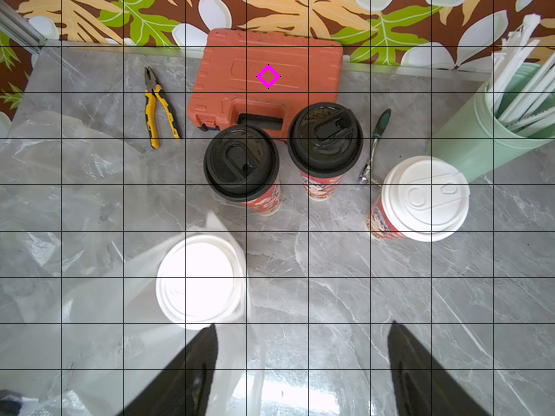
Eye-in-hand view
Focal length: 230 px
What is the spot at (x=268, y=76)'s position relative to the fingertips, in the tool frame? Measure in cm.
5.7 cm left, 9.7 cm up and 42.2 cm forward

